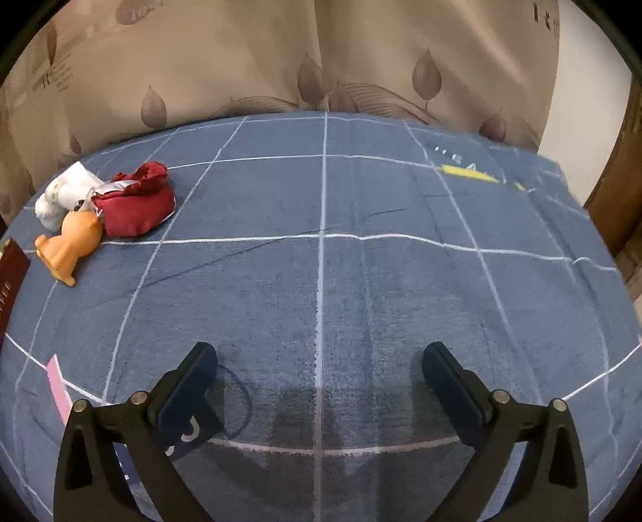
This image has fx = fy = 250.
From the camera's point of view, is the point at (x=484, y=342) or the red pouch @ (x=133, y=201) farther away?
The red pouch @ (x=133, y=201).
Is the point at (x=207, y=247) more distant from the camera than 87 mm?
Yes.
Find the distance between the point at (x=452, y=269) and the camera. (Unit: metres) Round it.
0.15 m.
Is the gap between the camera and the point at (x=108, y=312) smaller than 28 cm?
Yes.
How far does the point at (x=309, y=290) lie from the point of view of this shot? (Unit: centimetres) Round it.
14 cm.
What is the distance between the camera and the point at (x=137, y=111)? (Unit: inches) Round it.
11 in.
